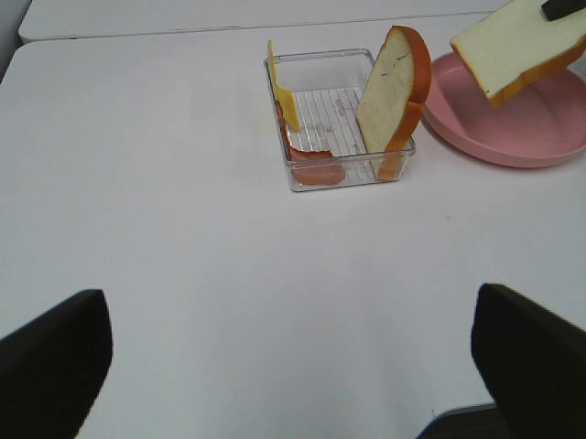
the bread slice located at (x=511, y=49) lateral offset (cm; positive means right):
22.5
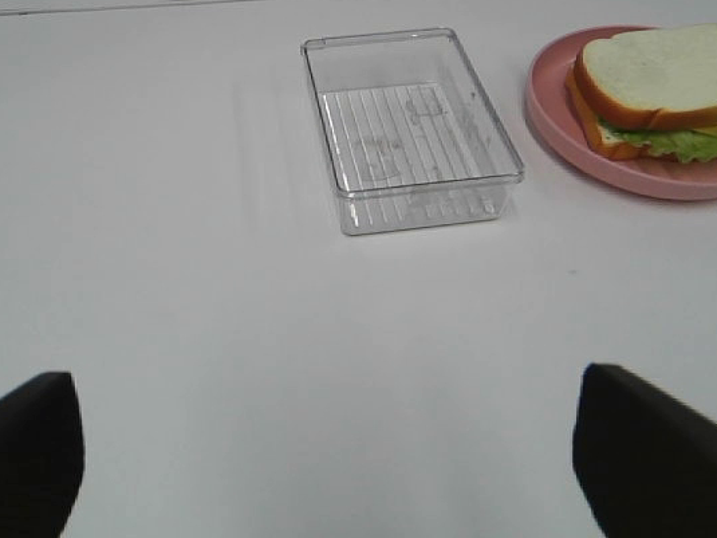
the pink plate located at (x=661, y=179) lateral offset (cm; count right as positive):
24.9
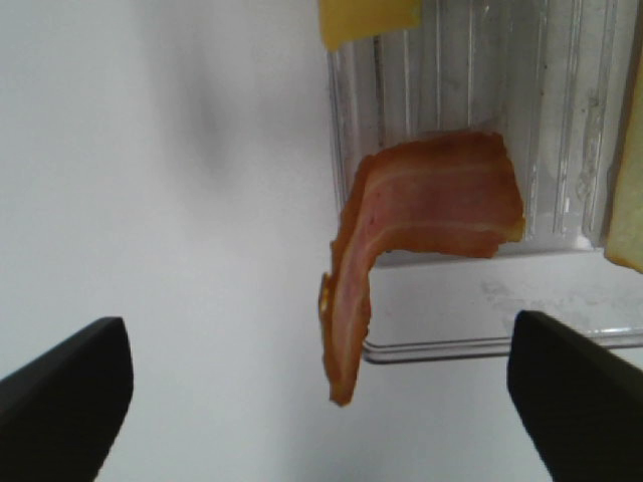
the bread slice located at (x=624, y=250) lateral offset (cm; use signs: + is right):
11.3
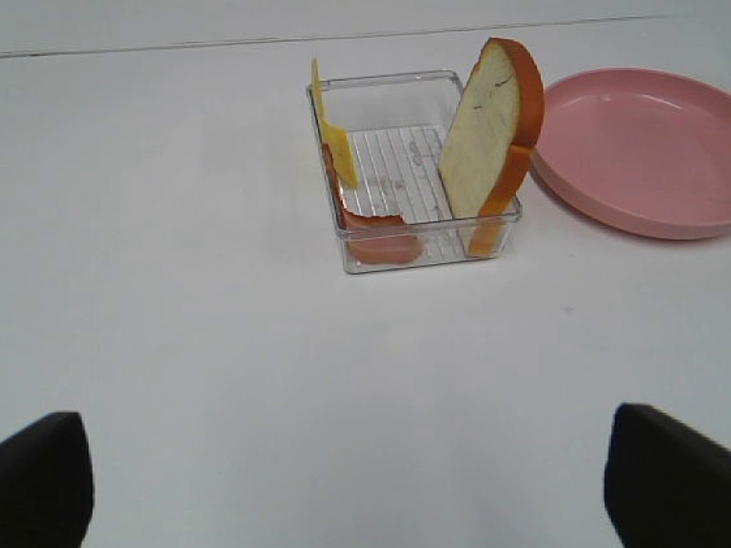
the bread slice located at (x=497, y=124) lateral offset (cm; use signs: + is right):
10.7
